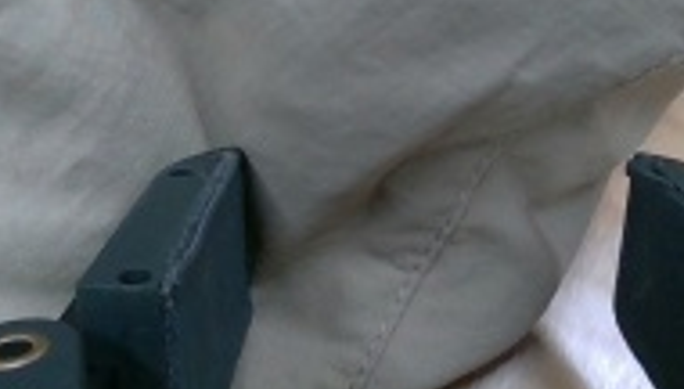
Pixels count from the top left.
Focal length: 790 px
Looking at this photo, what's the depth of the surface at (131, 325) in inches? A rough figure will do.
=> 3
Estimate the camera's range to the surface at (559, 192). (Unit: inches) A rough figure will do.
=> 4
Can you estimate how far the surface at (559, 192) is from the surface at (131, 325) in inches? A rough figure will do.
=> 2
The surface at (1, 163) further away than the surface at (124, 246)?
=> yep
